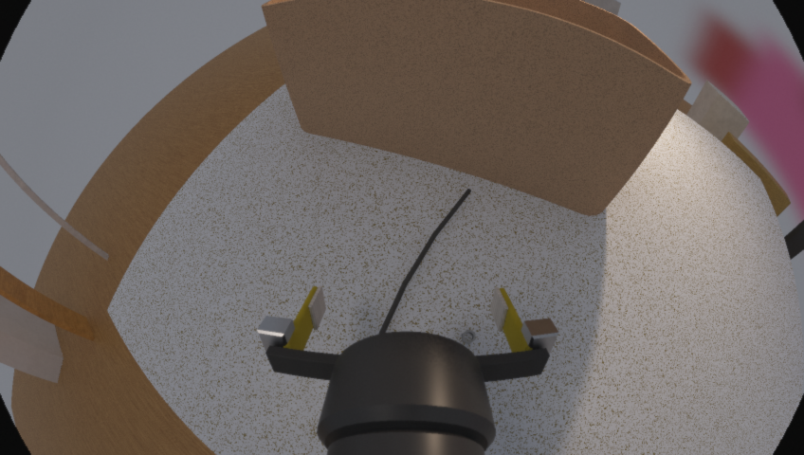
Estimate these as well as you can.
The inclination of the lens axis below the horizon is 59°.
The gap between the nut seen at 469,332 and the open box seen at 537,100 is 150 mm.
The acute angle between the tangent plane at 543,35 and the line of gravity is 0°.
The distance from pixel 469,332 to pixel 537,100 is 181 mm.
